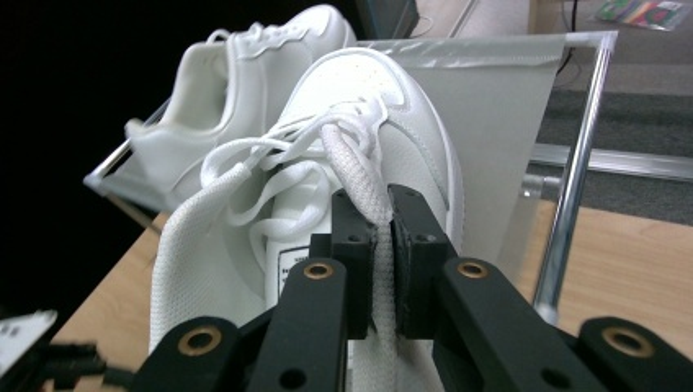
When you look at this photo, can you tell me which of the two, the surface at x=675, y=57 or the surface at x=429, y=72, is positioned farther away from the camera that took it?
The surface at x=675, y=57

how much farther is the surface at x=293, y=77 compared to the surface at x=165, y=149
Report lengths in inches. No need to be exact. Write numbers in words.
Three inches

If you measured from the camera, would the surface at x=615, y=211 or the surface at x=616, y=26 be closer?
The surface at x=615, y=211

